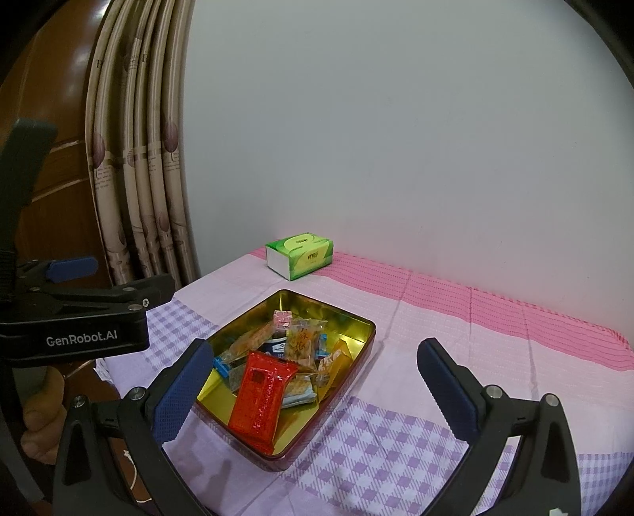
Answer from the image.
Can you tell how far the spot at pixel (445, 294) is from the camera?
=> 48.8 cm
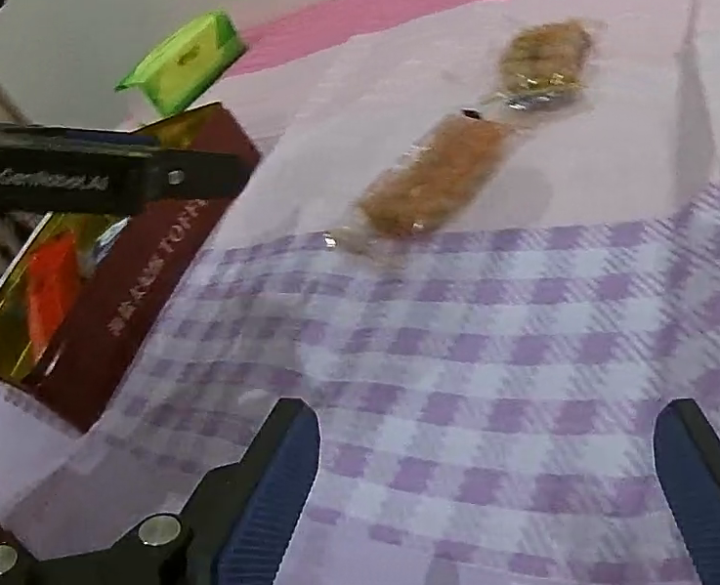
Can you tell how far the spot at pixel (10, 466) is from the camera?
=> 34.8 cm
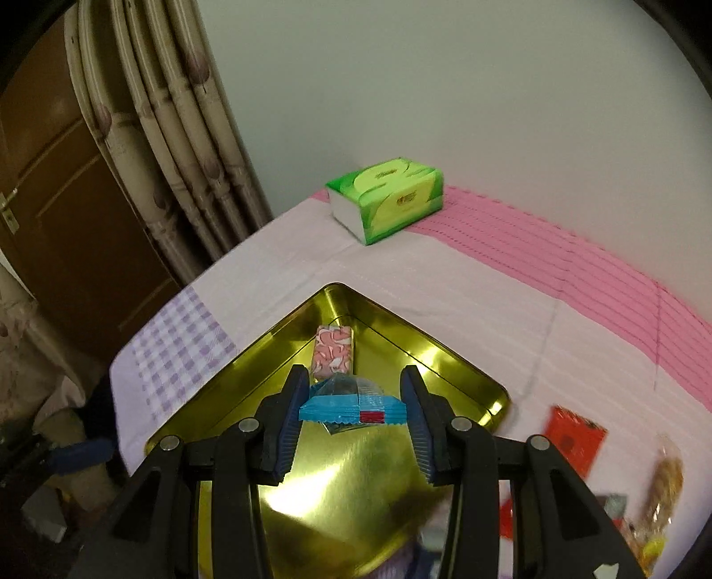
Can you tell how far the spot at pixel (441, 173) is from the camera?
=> 32.6 cm
